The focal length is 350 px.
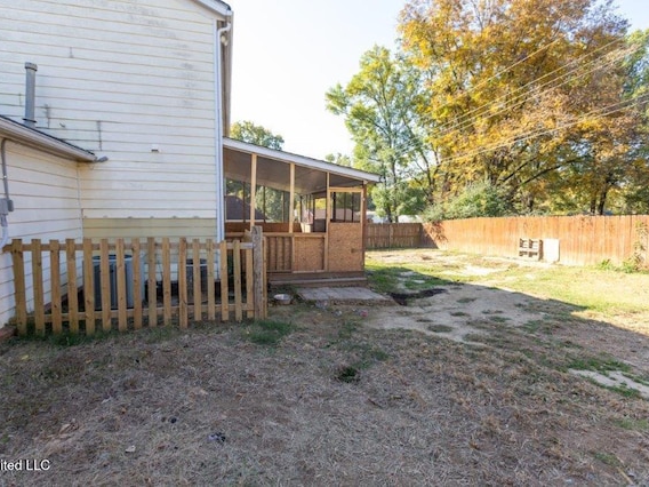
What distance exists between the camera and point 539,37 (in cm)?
1936

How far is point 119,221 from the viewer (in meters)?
6.02

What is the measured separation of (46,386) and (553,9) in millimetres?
25149

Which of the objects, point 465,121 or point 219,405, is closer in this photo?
point 219,405

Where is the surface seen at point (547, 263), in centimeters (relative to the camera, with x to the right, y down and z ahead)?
(848, 77, 1358)

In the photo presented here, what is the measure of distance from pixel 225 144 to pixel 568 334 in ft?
21.7

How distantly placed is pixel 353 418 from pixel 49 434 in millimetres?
2055

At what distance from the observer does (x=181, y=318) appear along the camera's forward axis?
14.4 feet

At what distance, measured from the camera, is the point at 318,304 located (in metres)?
6.21

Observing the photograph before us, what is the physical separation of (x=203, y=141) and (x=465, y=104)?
66.7 feet

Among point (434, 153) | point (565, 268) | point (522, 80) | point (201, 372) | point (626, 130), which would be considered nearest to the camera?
point (201, 372)

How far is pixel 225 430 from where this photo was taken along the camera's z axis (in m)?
2.38

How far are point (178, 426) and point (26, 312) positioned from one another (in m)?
3.00

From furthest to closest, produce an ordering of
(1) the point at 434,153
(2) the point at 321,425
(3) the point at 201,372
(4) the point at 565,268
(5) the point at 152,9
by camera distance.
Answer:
1. (1) the point at 434,153
2. (4) the point at 565,268
3. (5) the point at 152,9
4. (3) the point at 201,372
5. (2) the point at 321,425

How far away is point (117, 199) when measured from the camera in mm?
5976

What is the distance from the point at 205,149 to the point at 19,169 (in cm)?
281

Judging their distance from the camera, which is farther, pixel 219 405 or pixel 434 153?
pixel 434 153

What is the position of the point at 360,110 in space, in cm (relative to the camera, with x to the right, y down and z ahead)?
(281, -1057, 2785)

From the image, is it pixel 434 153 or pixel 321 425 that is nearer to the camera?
pixel 321 425

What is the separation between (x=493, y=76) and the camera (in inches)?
807

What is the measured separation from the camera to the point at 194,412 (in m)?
2.57

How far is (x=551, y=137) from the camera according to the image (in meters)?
18.7

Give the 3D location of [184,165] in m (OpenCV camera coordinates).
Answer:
(-2.56, -1.42, 6.28)
